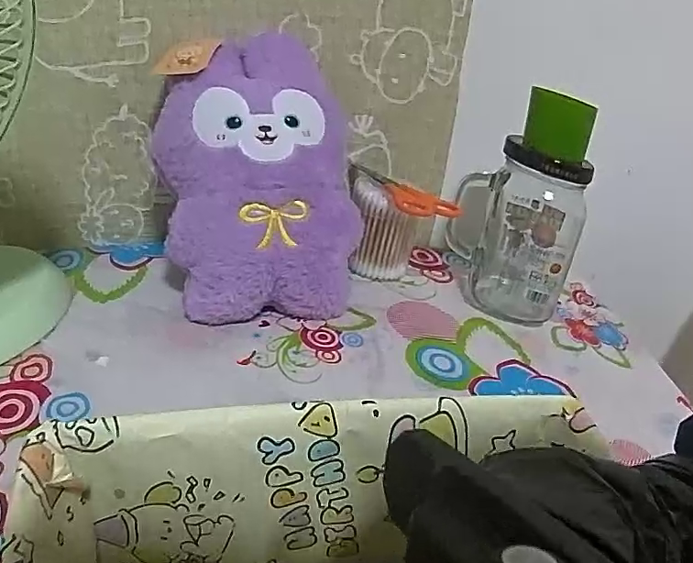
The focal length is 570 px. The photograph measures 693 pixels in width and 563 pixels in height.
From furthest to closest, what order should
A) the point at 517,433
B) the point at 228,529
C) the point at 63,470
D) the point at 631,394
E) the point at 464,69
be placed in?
the point at 464,69 > the point at 631,394 > the point at 517,433 > the point at 228,529 > the point at 63,470

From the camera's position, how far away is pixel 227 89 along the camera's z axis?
38.1 cm

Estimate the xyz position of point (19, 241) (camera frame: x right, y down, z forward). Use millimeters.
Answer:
(-286, -52, 449)

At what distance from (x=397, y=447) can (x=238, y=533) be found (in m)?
0.106

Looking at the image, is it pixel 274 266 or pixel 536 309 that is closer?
pixel 274 266

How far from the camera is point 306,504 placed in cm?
18.1

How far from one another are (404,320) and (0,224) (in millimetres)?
356

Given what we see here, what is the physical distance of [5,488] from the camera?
0.229m

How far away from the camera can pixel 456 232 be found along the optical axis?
0.485 m

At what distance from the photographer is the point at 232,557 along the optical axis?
7.20 inches

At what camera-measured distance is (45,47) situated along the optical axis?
38.3 centimetres

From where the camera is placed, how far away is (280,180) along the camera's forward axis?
1.218 feet

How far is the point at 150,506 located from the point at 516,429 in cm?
13.3

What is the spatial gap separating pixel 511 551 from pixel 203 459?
12.2cm

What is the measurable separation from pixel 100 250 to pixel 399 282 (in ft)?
0.845

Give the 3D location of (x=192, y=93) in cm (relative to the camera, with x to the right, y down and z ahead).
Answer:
(-10.0, -13.8, 37.7)

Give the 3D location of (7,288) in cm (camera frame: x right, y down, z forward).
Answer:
(-23.9, -0.8, 35.5)

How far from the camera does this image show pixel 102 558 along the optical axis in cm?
16.5

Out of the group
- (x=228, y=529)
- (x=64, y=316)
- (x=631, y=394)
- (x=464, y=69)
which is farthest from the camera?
(x=464, y=69)

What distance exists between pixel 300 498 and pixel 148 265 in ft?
1.050

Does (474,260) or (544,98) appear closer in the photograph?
(544,98)

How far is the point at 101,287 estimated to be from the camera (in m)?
0.409
